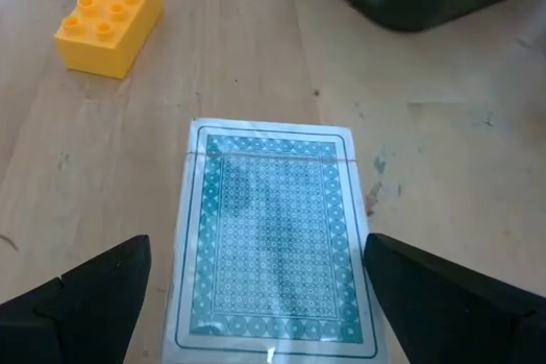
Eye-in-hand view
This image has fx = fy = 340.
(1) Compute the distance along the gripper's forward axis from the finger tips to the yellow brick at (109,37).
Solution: 8 cm.
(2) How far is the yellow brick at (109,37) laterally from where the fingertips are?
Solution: 6 cm left.
